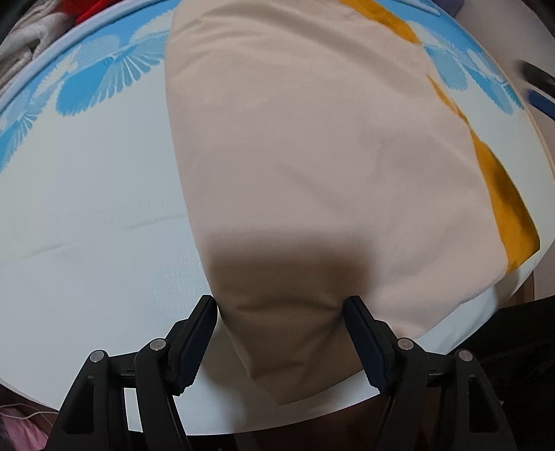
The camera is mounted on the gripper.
distance from camera to the point at (275, 387) (mm)? Roughly is fine. 120 millimetres
From the camera's point of view, which is nearer: the point at (157, 119) or the point at (407, 168)? The point at (407, 168)
Camera distance of the point at (176, 263) (mm)? Roughly is fine. 168 millimetres
